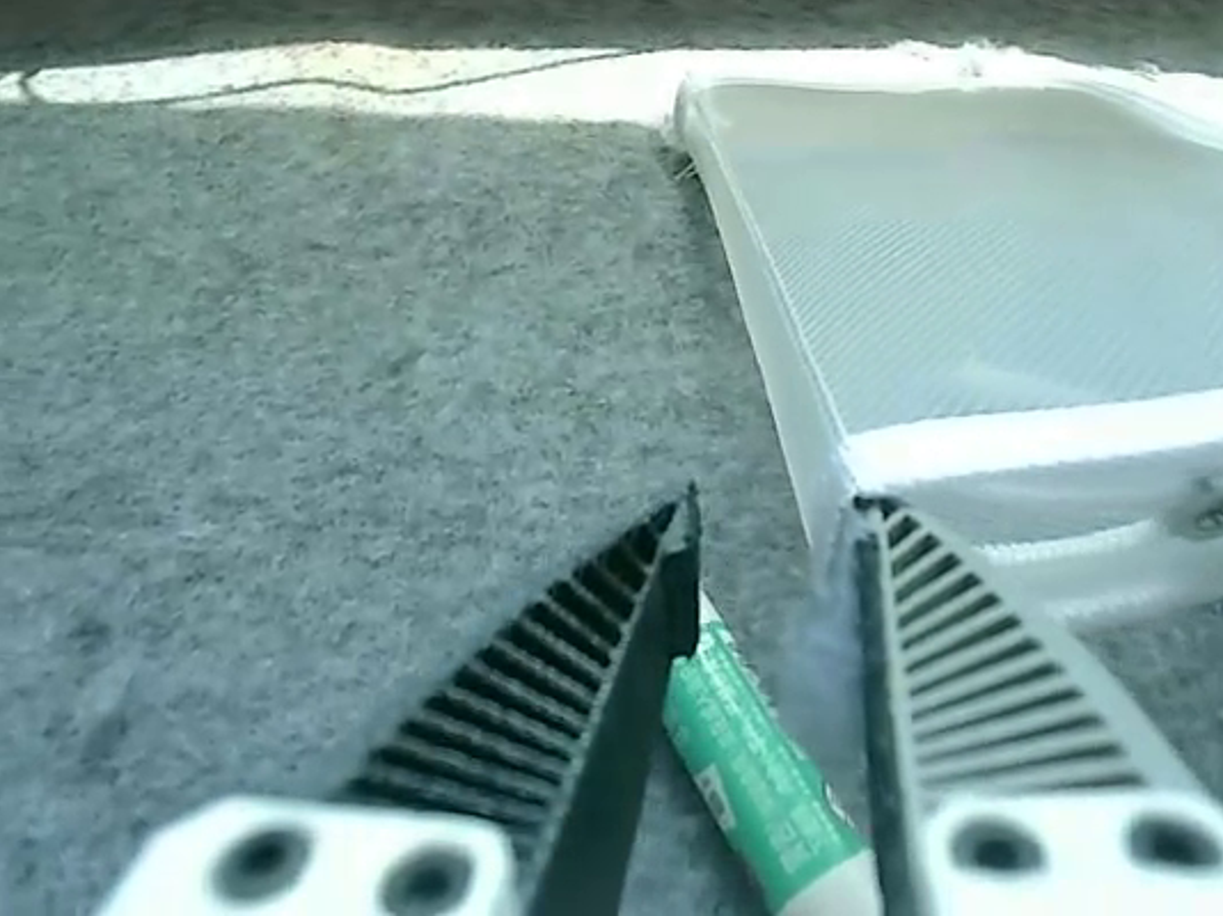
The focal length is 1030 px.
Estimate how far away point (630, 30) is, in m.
0.359
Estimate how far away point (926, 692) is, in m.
0.089
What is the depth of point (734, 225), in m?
0.279
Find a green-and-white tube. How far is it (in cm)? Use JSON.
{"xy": [766, 779], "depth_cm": 17.5}
